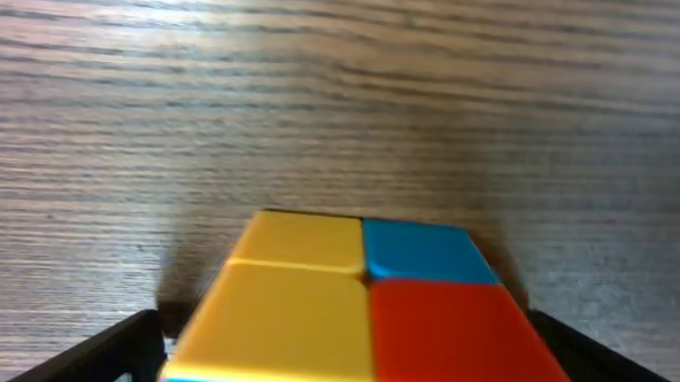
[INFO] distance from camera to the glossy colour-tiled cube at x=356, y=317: 58mm
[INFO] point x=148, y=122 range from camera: 82mm
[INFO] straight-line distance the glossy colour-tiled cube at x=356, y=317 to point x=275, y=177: 40mm
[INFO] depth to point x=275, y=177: 85mm
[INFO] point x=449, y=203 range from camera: 86mm
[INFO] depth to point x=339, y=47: 76mm
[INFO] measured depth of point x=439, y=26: 74mm
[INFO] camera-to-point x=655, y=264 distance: 89mm
